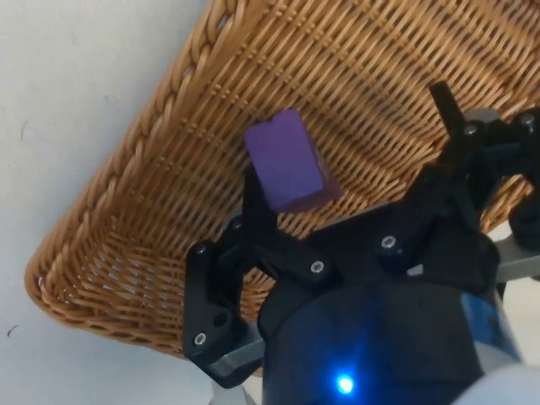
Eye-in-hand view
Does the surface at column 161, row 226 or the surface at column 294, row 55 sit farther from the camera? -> the surface at column 161, row 226
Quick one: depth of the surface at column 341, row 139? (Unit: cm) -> 29.4 cm
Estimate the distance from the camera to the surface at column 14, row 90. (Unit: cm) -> 27.0 cm
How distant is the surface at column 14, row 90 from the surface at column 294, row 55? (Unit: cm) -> 14.6 cm
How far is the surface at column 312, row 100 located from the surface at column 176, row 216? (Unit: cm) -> 10.6 cm
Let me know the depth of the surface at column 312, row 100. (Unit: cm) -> 27.7 cm
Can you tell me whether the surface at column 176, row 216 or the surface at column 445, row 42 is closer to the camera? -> the surface at column 445, row 42
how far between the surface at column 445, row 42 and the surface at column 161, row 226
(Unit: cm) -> 19.0 cm
